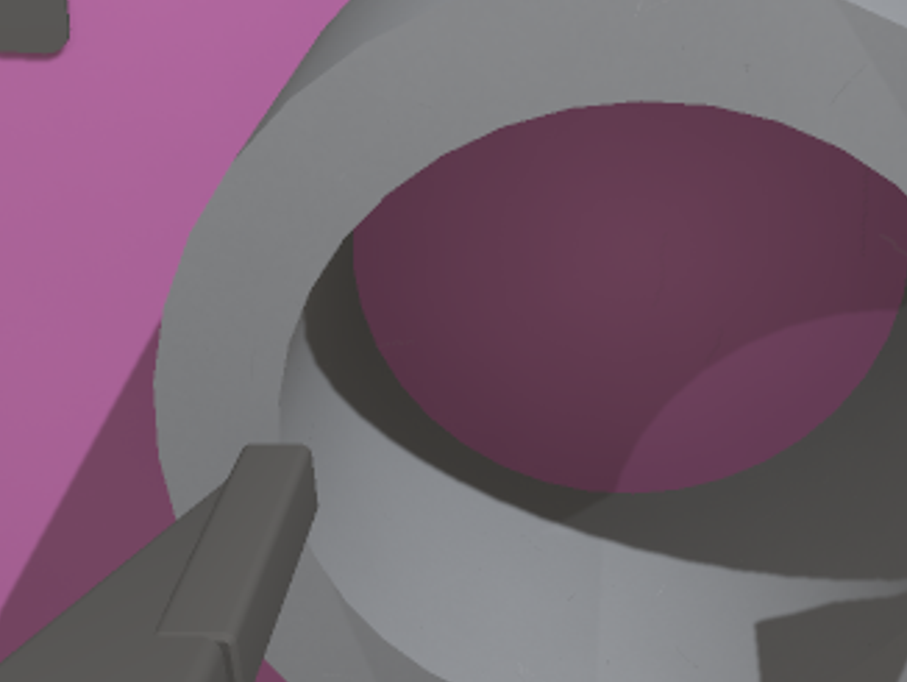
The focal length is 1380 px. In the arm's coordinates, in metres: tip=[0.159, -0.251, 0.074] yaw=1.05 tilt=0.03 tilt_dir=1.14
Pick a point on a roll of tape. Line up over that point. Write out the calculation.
Roll of tape: at (694, 585)
Where the gripper would land: (630, 260)
Error right in the image ≈ 0.007 m
Error up in the image ≈ -0.036 m
Image right, in the arm's axes = (cos(yaw), sin(yaw)) = (cos(1.05), sin(1.05)) = (0.498, 0.867)
Image up, in the arm's axes = (-sin(yaw), cos(yaw)) = (-0.867, 0.498)
Move = error right × image right + error up × image up = 0.007 × (0.498, 0.867) + (-0.036) × (-0.867, 0.498) = (0.035, -0.012) m
New position = tip + move = (0.159, -0.251) + (0.035, -0.012) = (0.194, -0.263) m
Length of the move = √(0.035² + (-0.012)²) = 0.037 m
Already lined up (within 0.02 m)? 0.037 ≥ 0.02, so no
